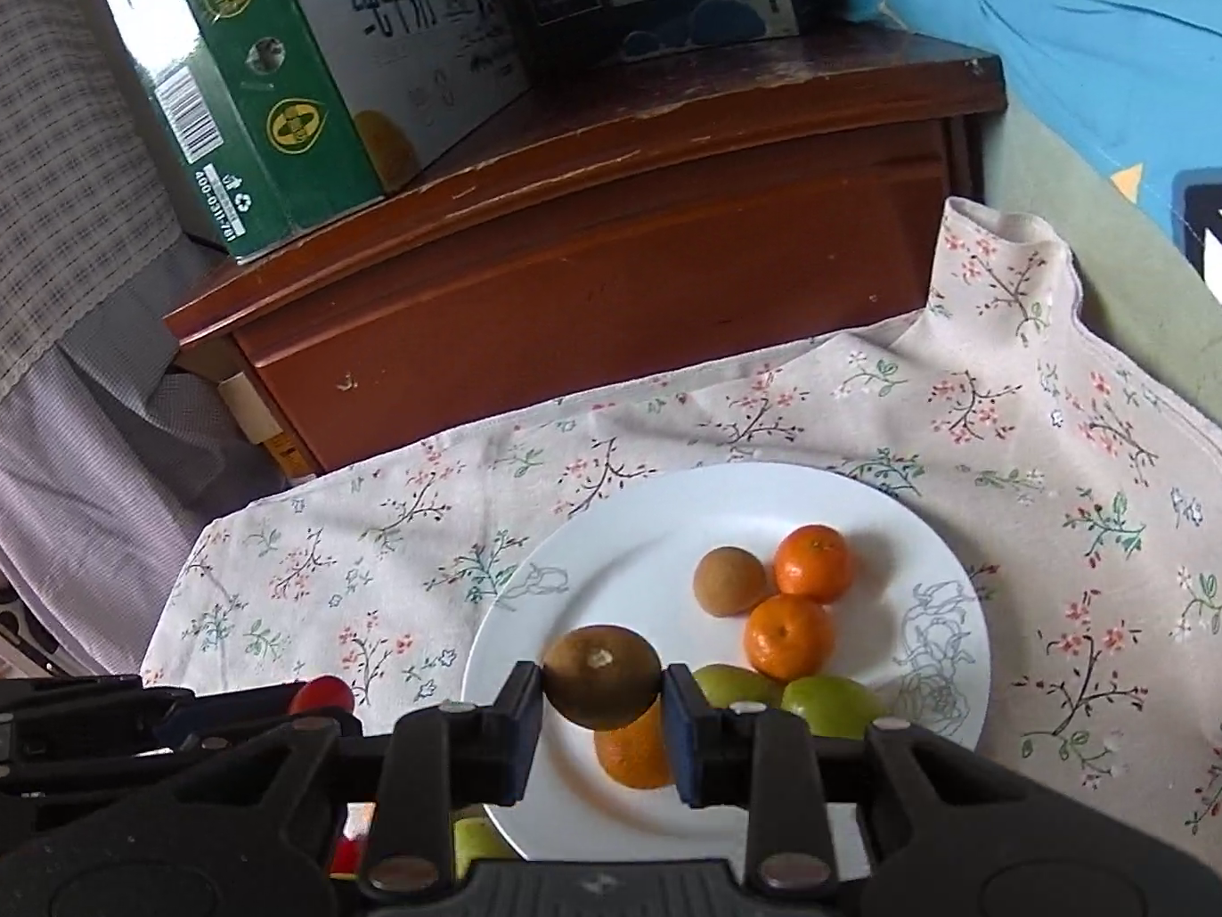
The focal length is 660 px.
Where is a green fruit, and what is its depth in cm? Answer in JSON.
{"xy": [836, 705], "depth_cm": 19.8}
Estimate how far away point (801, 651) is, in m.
0.220
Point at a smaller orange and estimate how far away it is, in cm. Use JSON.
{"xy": [786, 633], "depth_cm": 22.4}
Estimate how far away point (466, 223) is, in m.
0.301
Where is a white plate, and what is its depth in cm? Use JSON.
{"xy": [910, 625], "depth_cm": 22.9}
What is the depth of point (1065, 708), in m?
0.189
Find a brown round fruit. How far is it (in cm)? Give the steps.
Pixel: (598, 673)
Endpoints: (601, 625), (601, 730)
Span in pixels = 730 - 625 = 105 px
True span ≈ 2.3 cm
Depth = focal length × true span / span in pixels = 660 × 2.3 / 105 = 14.5 cm
